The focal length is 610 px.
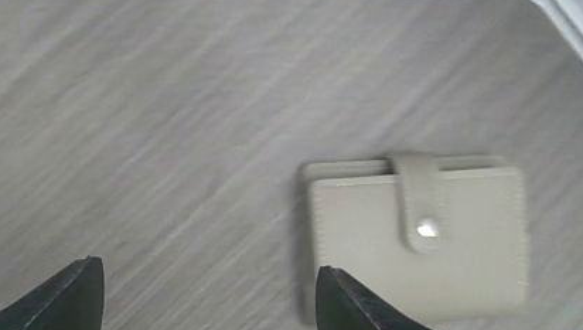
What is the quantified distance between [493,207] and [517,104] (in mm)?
63

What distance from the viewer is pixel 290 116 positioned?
0.308 metres

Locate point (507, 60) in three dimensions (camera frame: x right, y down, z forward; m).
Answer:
(0.110, -0.053, 0.337)

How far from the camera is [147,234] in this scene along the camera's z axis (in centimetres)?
28.6

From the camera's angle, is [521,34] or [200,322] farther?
[521,34]

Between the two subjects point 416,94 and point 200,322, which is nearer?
point 200,322

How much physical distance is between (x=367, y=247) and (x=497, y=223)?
66 millimetres

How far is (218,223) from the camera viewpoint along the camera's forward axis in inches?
11.60

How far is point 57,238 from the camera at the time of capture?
0.906 ft

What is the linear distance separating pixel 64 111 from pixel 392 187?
159mm

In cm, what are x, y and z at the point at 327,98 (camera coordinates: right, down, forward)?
(1.7, -3.3, 31.3)

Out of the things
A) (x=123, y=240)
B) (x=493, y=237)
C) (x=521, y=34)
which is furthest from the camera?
(x=521, y=34)

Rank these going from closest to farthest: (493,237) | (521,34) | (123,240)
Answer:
(123,240)
(493,237)
(521,34)

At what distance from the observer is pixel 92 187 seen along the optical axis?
0.282 metres

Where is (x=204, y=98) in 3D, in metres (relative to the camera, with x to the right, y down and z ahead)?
(-0.043, -0.032, 0.298)

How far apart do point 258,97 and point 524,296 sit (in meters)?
0.162

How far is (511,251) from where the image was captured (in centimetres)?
30.7

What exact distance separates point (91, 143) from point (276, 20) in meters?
0.109

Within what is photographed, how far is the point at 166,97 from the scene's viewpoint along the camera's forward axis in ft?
0.965

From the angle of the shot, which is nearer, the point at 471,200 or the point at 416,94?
the point at 471,200

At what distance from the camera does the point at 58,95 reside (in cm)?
28.2

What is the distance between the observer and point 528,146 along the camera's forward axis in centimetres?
33.6

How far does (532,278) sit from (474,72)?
0.110 metres
